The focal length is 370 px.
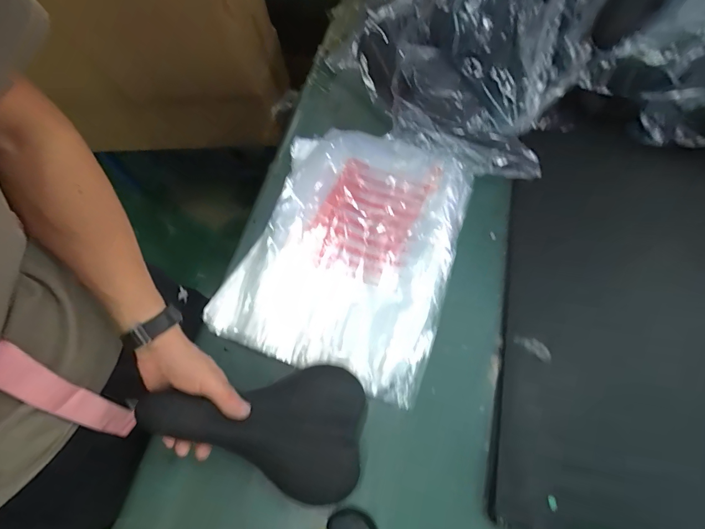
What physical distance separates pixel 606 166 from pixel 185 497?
2.735ft

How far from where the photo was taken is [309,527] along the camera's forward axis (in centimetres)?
45.2

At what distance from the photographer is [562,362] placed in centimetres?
49.3

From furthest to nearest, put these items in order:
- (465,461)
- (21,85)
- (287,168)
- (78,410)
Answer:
(287,168)
(465,461)
(78,410)
(21,85)

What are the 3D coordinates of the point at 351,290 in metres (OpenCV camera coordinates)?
(-0.002, 0.041, 0.578)

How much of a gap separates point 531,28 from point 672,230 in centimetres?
42.9

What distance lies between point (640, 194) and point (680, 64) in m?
0.20

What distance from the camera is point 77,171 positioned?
13.65 inches

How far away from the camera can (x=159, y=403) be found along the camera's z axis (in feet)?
1.39

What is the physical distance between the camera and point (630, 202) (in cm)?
64.2

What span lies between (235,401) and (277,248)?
256mm

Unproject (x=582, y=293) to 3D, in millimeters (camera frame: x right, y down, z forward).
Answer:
(396, 50, 636)

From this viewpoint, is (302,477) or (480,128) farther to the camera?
(480,128)

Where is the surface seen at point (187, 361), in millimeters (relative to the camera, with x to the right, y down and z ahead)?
(-185, 108, 415)

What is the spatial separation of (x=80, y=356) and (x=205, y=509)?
24.4 cm

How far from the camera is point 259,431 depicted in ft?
1.40

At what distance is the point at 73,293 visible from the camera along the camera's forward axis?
0.39 metres

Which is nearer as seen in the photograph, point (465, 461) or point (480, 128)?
point (465, 461)

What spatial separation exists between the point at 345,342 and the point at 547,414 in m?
0.28

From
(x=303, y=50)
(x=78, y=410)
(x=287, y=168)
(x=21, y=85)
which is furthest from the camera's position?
(x=303, y=50)

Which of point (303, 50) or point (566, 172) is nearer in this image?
point (566, 172)

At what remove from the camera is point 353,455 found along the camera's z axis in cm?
43.1

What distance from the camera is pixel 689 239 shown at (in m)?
0.60
